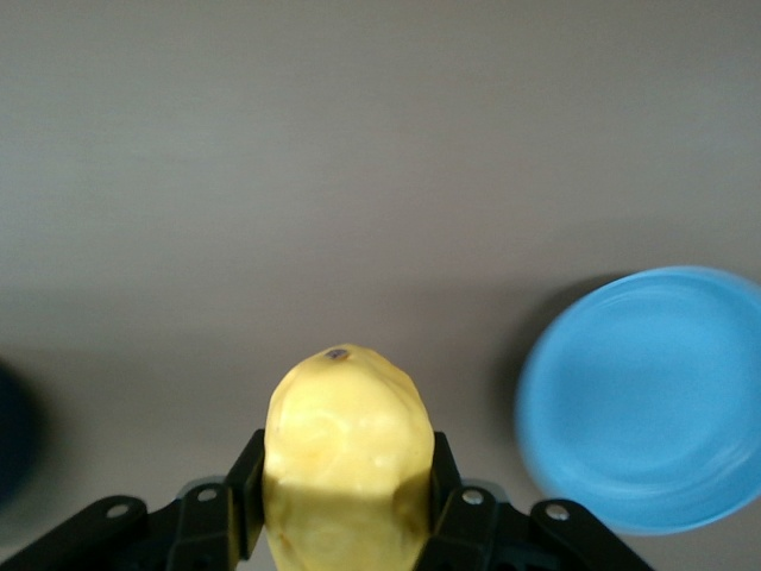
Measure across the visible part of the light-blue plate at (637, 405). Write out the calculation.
True size ~ 19.2 cm
Edge pixels: (638, 274), (638, 533)
Apparent size = 533 - 274 = 259 px
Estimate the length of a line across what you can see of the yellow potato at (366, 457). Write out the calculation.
True size ~ 4.9 cm
Edge pixels: (265, 457), (432, 457)
Apparent size = 432 - 265 = 167 px
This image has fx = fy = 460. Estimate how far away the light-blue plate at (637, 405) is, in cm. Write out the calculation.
Distance = focal length * true size / apparent size = 460 * 19.2 / 259 = 34.1 cm
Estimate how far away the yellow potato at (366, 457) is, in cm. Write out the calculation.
Distance = focal length * true size / apparent size = 460 * 4.9 / 167 = 13.5 cm
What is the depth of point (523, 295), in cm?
34.1
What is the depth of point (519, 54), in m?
0.317
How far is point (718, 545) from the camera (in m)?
0.359
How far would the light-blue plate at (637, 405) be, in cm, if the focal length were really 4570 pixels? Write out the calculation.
Distance = focal length * true size / apparent size = 4570 * 19.2 / 259 = 338.8 cm
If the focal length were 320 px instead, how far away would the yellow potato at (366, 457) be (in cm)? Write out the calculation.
Distance = focal length * true size / apparent size = 320 * 4.9 / 167 = 9.4 cm
